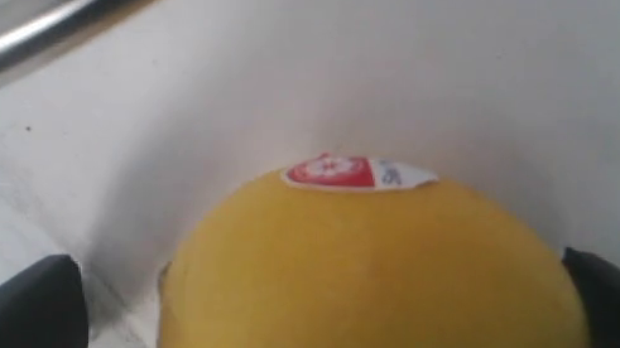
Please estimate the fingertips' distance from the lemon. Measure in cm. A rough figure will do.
around 5 cm

